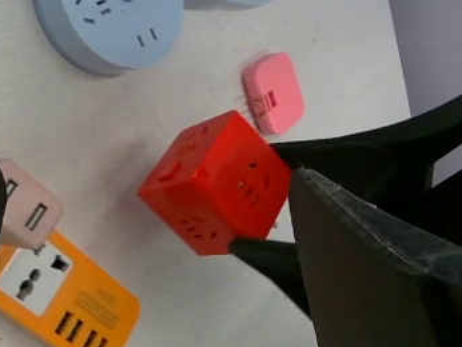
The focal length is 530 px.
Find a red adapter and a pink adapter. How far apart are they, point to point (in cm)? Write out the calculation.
Red adapter: at (219, 183), depth ~ 27.9 cm
Pink adapter: at (270, 79), depth ~ 44.8 cm
Offset across the image ~ 9.2 cm
Depth offset = 44.8 - 27.9 = 16.9 cm
Total distance = sqrt(offset across the image**2 + depth offset**2) = sqrt(9.2**2 + 16.9**2) = 19.2 cm
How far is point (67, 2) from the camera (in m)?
0.302
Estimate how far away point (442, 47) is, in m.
0.669
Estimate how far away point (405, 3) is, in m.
0.684
